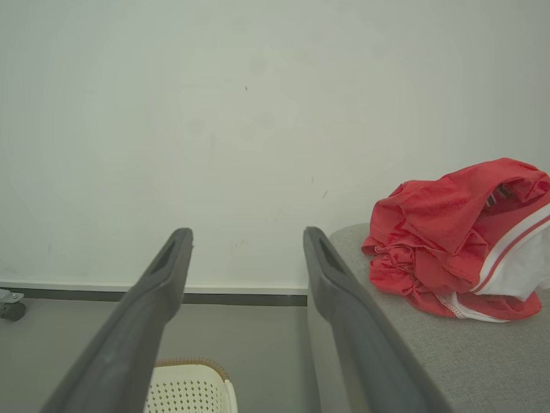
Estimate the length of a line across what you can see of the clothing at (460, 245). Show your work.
Real size ≈ 16.3 cm
Edge pixels: (451, 316), (471, 166)
Size in the image = √((471 − 451)² + (316 − 166)²) = 151 px
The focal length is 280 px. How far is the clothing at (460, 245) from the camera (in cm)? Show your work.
Distance from the camera = focal length × real size ÷ size in the image = 280 × 16.3 ÷ 151 = 30.2 cm
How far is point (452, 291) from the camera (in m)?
0.299
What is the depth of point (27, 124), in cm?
66.8
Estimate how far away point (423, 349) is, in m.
0.283
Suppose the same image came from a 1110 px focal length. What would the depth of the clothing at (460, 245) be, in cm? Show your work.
Distance from the camera = focal length × real size ÷ size in the image = 1110 × 16.3 ÷ 151 = 119.8 cm
